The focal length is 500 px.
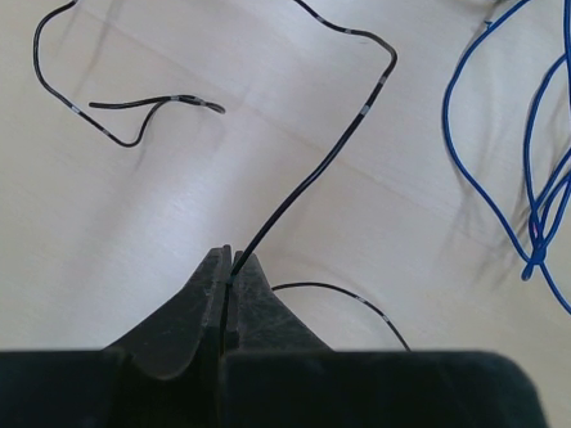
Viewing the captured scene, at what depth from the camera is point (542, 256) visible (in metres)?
0.189

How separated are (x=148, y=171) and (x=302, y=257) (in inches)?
2.87

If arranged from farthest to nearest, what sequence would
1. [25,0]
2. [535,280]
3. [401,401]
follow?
[535,280], [25,0], [401,401]

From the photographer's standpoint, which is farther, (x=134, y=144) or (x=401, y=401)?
(x=134, y=144)

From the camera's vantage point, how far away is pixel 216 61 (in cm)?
20.0

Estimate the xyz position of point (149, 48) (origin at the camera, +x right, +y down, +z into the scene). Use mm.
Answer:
(-55, -67, 198)

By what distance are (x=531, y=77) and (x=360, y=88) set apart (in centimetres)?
6.8

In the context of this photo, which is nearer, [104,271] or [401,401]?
[401,401]

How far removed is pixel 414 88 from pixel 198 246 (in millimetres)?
109

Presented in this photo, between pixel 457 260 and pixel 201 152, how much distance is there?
0.114m

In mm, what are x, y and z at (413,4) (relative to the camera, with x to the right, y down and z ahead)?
(50, -83, 200)

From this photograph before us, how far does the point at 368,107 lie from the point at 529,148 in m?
0.067

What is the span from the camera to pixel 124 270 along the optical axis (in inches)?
8.18

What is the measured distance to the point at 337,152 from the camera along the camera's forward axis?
0.205m

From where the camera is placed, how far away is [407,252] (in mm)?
211

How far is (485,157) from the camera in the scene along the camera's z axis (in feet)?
0.682

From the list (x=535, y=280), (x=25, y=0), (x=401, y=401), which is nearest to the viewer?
(x=401, y=401)

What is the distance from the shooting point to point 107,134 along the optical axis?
20.1cm

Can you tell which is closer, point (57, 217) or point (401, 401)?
point (401, 401)

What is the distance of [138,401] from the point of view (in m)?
0.042

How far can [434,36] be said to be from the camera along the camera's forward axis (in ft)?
0.662

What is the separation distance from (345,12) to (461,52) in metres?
0.049

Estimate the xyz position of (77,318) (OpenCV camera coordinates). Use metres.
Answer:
(-0.089, 0.044, 0.209)
